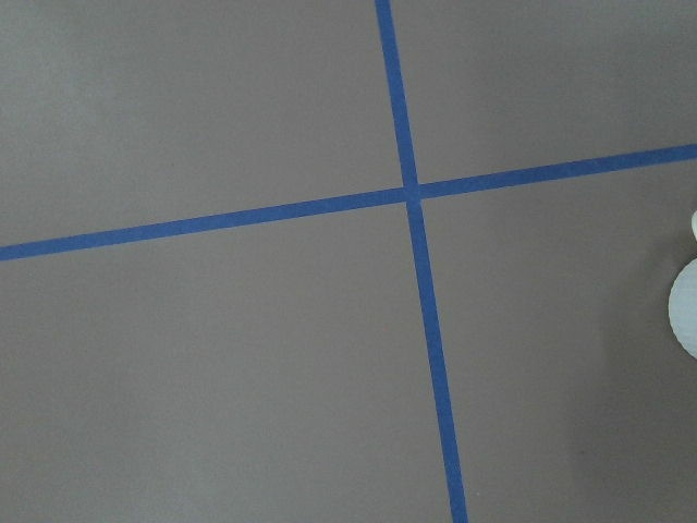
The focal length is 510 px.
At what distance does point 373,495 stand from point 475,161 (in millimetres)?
231

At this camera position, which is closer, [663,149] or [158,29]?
[663,149]

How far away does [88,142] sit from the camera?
0.35 metres

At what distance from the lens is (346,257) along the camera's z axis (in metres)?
0.34

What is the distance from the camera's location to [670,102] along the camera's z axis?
330 mm

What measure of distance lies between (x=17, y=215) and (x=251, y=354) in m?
0.19

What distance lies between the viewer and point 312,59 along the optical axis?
0.34 m

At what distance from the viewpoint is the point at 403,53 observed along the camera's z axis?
342 mm

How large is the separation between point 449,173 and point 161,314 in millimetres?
217

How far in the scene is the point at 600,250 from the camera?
0.33 m

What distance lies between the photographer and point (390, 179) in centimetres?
34.0

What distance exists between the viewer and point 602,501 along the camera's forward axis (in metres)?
0.33

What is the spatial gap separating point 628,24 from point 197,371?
0.37 meters

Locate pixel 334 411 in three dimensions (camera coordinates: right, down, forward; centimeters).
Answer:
(-0.9, 9.8, 33.8)

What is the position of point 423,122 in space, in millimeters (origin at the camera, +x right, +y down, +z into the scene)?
(50, -95, 340)

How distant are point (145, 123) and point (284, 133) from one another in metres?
0.10

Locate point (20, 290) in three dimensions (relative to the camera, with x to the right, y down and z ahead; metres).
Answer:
(-0.230, 0.018, 0.353)

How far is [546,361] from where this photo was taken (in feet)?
1.08

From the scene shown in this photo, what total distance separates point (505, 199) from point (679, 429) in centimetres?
18.5
